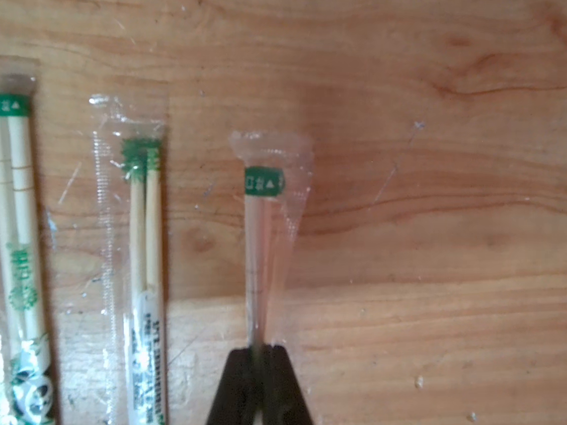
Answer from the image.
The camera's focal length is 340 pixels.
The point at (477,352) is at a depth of 14 cm.
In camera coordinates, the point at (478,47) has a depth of 12 cm.
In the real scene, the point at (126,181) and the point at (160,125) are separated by 2 cm, point to point.
